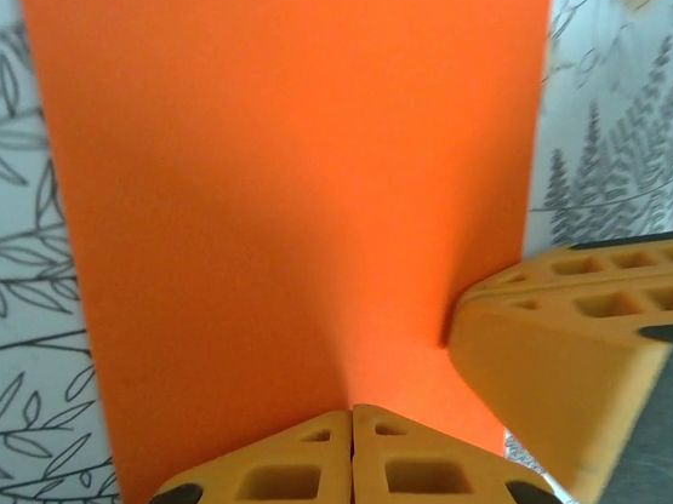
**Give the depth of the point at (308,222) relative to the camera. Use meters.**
Close to 0.077 meters.

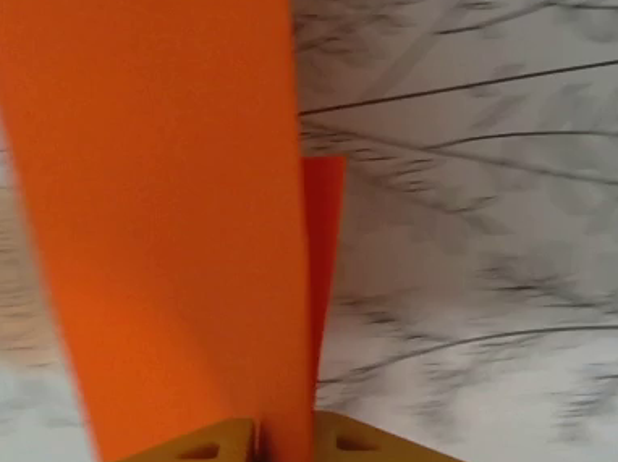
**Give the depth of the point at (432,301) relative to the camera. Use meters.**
Close to 0.120 meters.

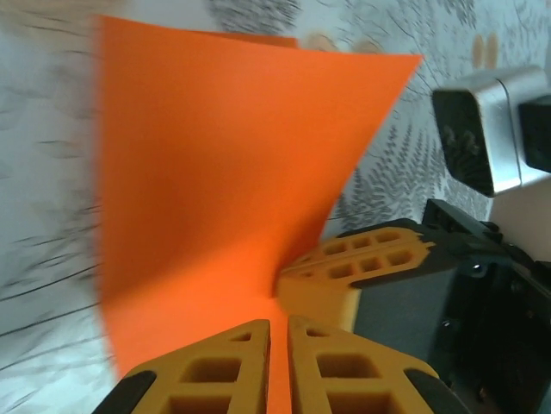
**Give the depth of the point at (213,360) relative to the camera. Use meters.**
Close to 0.071 meters.

